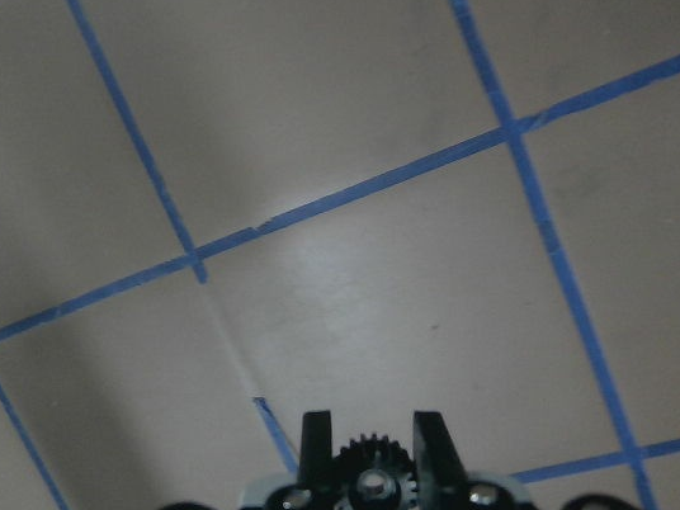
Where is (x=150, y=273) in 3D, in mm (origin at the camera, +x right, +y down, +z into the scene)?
(-148, 14, 456)

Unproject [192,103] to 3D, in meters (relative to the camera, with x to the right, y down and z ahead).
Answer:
(-0.105, -0.107, 0.410)

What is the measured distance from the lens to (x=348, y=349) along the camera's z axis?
438mm

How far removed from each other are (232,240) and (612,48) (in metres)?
0.280

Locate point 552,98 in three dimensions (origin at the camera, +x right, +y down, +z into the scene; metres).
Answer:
(0.131, -0.097, 0.359)

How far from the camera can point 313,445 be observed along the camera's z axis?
14.0 centimetres

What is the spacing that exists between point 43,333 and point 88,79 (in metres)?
0.219

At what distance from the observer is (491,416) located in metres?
0.429

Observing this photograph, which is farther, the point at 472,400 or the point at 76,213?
the point at 76,213

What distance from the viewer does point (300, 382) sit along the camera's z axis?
455mm

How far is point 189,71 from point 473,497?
362mm

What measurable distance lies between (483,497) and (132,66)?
0.390 meters

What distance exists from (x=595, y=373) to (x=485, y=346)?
0.244 feet

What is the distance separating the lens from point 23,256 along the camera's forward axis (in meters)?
0.478

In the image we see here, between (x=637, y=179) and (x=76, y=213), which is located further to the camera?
(x=76, y=213)

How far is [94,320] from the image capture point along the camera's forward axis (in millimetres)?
481

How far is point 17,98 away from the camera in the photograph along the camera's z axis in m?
0.438

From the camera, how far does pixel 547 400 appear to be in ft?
1.364

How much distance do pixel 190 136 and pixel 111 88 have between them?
0.228 feet

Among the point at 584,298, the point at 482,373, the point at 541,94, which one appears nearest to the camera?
the point at 541,94

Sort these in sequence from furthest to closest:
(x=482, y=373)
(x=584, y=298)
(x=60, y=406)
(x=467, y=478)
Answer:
(x=60, y=406) > (x=482, y=373) > (x=584, y=298) > (x=467, y=478)

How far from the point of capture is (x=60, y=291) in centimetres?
48.0

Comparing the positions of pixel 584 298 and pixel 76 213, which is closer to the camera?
pixel 584 298
